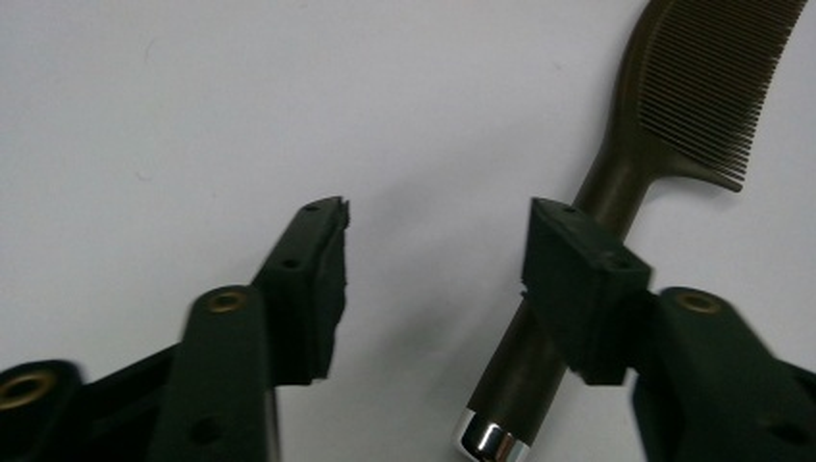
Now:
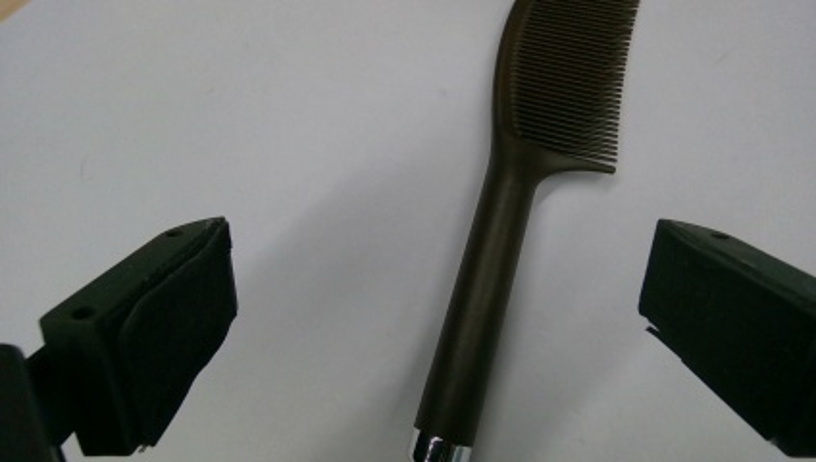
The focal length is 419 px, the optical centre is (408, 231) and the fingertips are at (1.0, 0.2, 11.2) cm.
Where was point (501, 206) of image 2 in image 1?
[613, 190]
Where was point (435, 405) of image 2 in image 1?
[498, 389]
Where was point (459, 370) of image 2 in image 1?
[533, 356]
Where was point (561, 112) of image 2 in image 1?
[691, 115]
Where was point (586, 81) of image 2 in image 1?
[723, 90]
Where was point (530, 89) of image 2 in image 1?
[661, 83]
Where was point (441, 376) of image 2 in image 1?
[510, 359]
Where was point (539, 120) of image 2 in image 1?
[666, 117]
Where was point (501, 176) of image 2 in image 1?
[615, 160]
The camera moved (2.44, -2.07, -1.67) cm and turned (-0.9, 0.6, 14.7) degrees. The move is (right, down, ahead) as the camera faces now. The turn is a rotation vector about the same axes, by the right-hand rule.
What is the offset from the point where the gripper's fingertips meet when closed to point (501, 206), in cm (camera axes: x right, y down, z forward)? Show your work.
Match in image 1: (613, 190)
Lens distortion: small
With the camera's turn undone = (613, 190) rotated by (0.9, -0.6, -14.7) degrees = (590, 134)
Shift in x = 590 - 501 = 89 px
Pixels from centre = 590 - 408 = 182 px
Depth = (focal length * move right - pixels from centre * move ahead) / shift = (419 * 2.44 - 182 * (-1.67)) / 89 = (1022.36 - (-303.94)) / 89 = 1326.3 / 89 = 14.9 cm
Right of the camera = (x - centre x) * depth / focal length = (501 - 408) * 14.9 / 419 = 3.3 cm
Down from the camera = (y - centre y) * depth / focal length = (206 - 231) * 14.9 / 419 = -0.9 cm
Offset = (right, down, depth) - fingertips = (3.3, -0.9, 14.9) - (1.0, 0.2, 11.2) = (2.3, -1.1, 3.7) cm
Between the fingers? no
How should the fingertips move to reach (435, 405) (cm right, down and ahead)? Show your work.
Match in image 1: (498, 389)
Lens distortion: small
With the camera's turn undone = (498, 389) rotated by (0.9, -0.6, -14.7) degrees = (529, 354)
Shift in x = 529 - 435 = 94 px
Pixels from centre = 529 - 408 = 121 px
Depth = (focal length * move right - pixels from centre * move ahead) / shift = (419 * 2.44 - 121 * (-1.67)) / 94 = (1022.36 - (-202.07)) / 94 = 1224.43 / 94 = 13.0 cm
Right of the camera = (x - centre x) * depth / focal length = (435 - 408) * 13.0 / 419 = 0.8 cm
Down from the camera = (y - centre y) * depth / focal length = (405 - 231) * 13.0 / 419 = 5.4 cm
Offset = (right, down, depth) - fingertips = (0.8, 5.4, 13.0) - (1.0, 0.2, 11.2) = (-0.2, 5.2, 1.8) cm
Between the fingers? no
